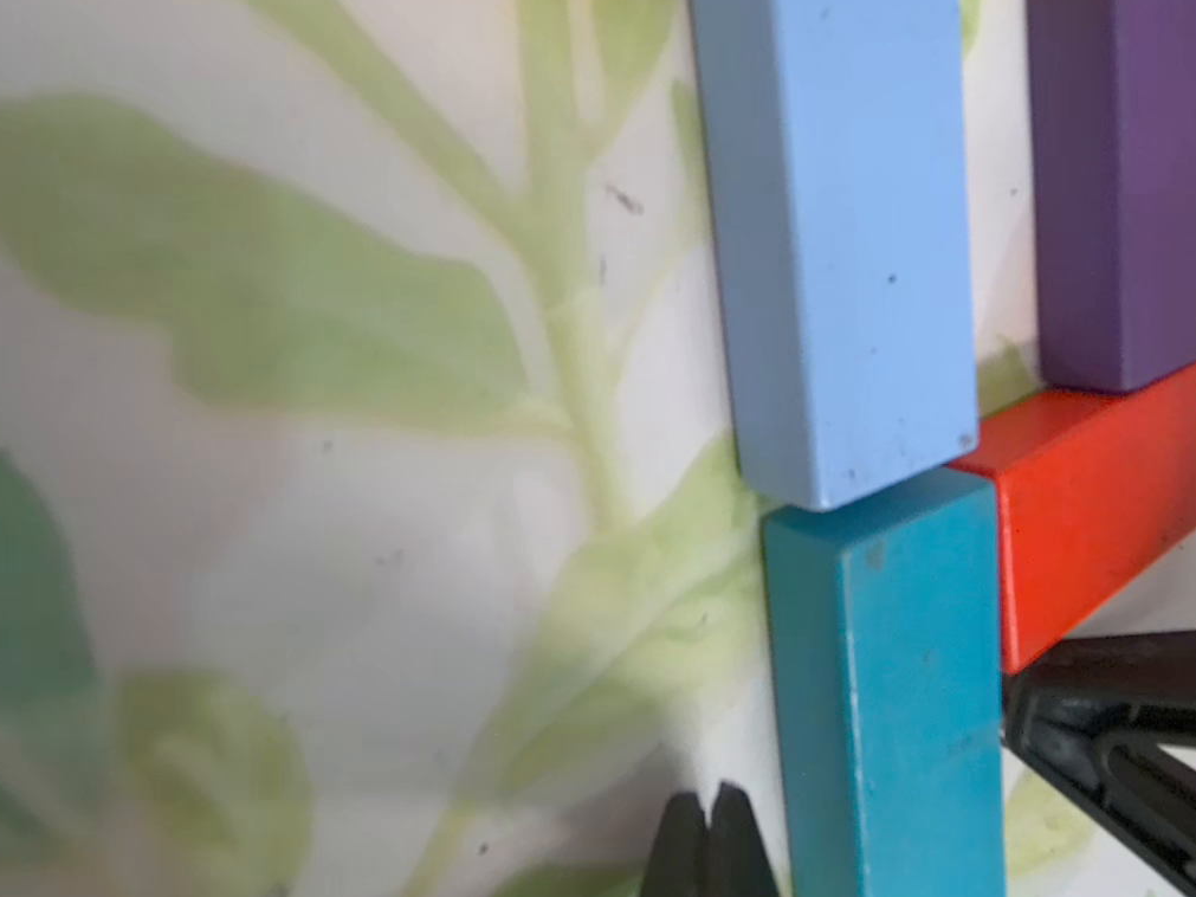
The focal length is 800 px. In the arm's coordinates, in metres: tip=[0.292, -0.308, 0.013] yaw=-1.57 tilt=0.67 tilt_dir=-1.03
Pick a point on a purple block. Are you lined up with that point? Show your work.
Purple block: pixel (1114, 5)
Where the gripper would land if lowered vertically: (685, 808)
Offset right in the picture ≈ 0.067 m
Offset up in the picture ≈ 0.098 m
Picture right, in the arm's axes = (cos(yaw), sin(yaw)) = (cos(-1.57), sin(-1.57)) = (0.001, -1.000)
Picture up, in the arm's axes = (-sin(yaw), cos(yaw)) = (1.000, 0.001)
Move = offset right × picture right + offset up × picture up = 0.067 × (0.001, -1.000) + 0.098 × (1.000, 0.001) = (0.098, -0.067) m
New position = tip + move = (0.292, -0.308) + (0.098, -0.067) = (0.390, -0.375) m
Distance to move = √(0.098² + (-0.067)²) = 0.119 m
Lined up (within 0.02 m)? 0.119 ≥ 0.02, so no
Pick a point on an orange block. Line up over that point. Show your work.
Orange block: pixel (1091, 463)
Where the gripper would land if lowered vertically: (685, 808)
Offset right in the picture ≈ 0.065 m
Offset up in the picture ≈ 0.035 m
Picture right, in the arm's axes = (cos(yaw), sin(yaw)) = (cos(-1.57), sin(-1.57)) = (0.001, -1.000)
Picture up, in the arm's axes = (-sin(yaw), cos(yaw)) = (1.000, 0.001)
Move = offset right × picture right + offset up × picture up = 0.065 × (0.001, -1.000) + 0.035 × (1.000, 0.001) = (0.035, -0.065) m
New position = tip + move = (0.292, -0.308) + (0.035, -0.065) = (0.327, -0.373) m
Distance to move = √(0.035² + (-0.065)²) = 0.074 m
Lined up already (within 0.02 m)? 0.074 ≥ 0.02, so no
